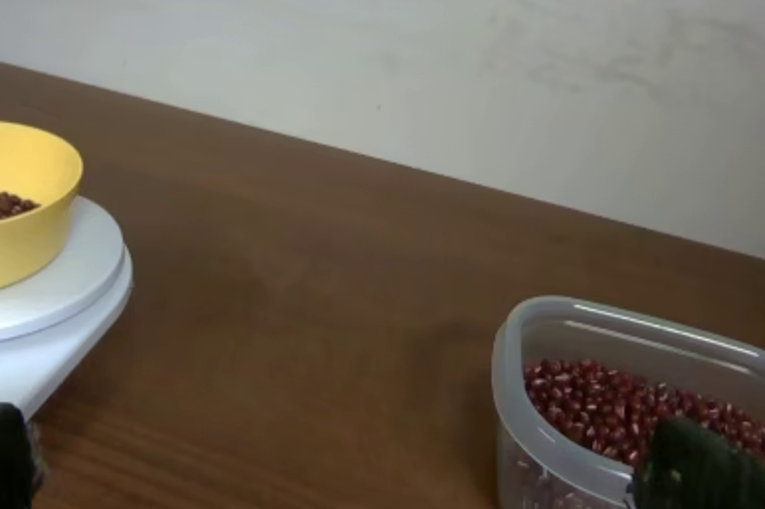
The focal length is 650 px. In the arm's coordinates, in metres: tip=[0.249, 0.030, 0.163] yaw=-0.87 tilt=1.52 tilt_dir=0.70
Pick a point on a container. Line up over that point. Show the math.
Container: at (627, 401)
Where the gripper would land: below the picture
Gap right in the picture ≈ 0.157 m
Gap up in the picture ≈ 0.163 m
Picture right, in the arm's axes = (cos(yaw), sin(yaw)) = (cos(-0.87), sin(-0.87)) = (0.645, -0.764)
Picture up, in the arm's axes = (-sin(yaw), cos(yaw)) = (0.764, 0.645)
Move = gap right * picture right + gap up * picture up = 0.157 * (0.645, -0.764) + 0.163 * (0.764, 0.645) = (0.226, -0.015) m
Target = tip + move = (0.249, 0.030) + (0.226, -0.015) = (0.475, 0.015) m
Length of the move = sqrt(0.226^2 + (-0.015)^2) = 0.226 m
Already lined up (within 0.02 m)? 0.226 >= 0.02, so no
